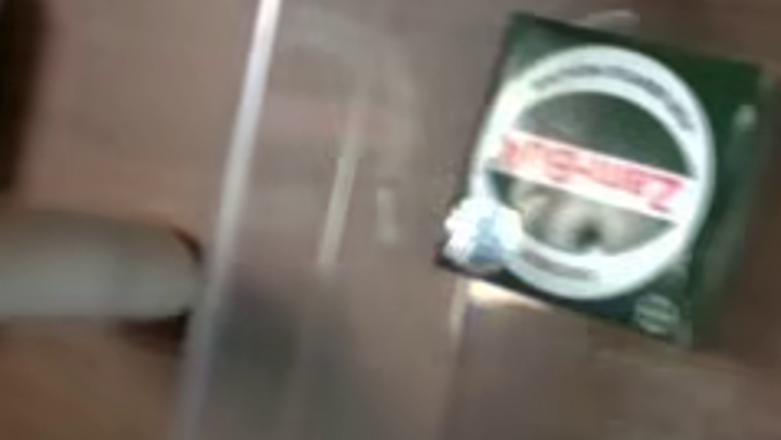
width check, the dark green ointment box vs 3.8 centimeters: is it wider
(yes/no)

Yes

